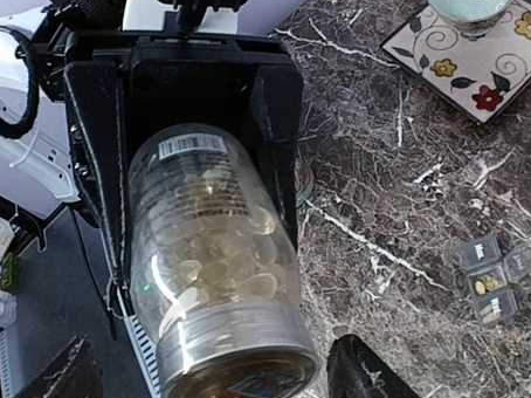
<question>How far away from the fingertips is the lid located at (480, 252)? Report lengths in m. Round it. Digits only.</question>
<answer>0.34</answer>
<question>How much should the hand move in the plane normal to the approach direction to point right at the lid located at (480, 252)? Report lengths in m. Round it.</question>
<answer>0.26 to the right, then 0.14 down</answer>
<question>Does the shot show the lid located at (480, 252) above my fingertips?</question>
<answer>yes</answer>
